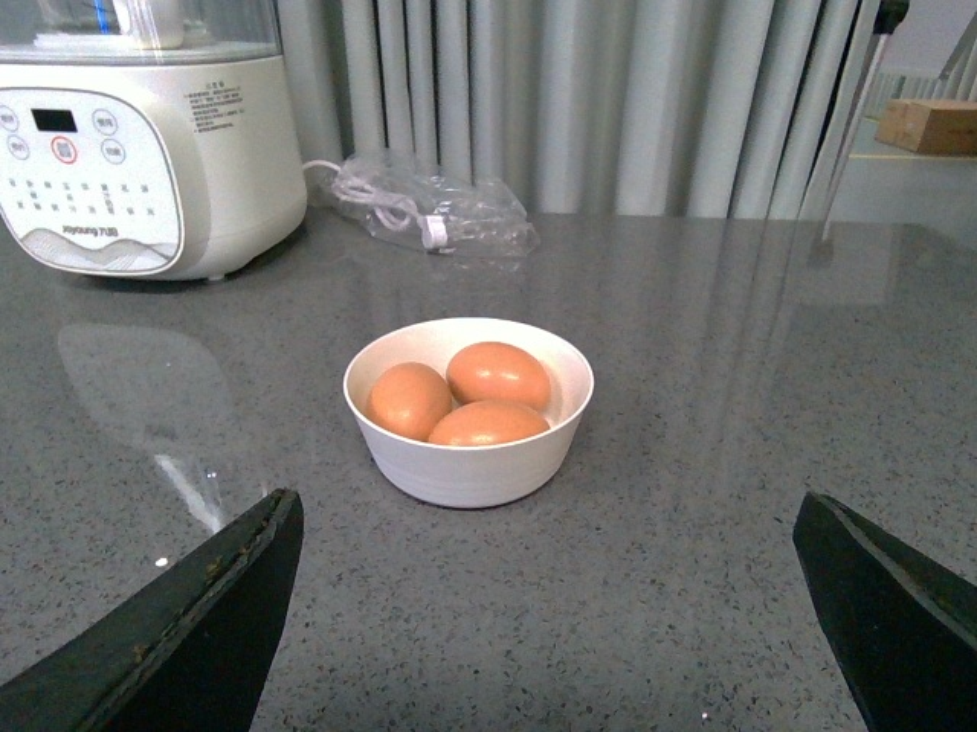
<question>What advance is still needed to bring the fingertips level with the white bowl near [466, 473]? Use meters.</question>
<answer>0.123 meters</answer>
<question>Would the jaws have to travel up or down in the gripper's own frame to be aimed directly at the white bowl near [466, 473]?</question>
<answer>Down</answer>
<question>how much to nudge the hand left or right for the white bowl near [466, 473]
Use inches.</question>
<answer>Left: 0.7 inches</answer>
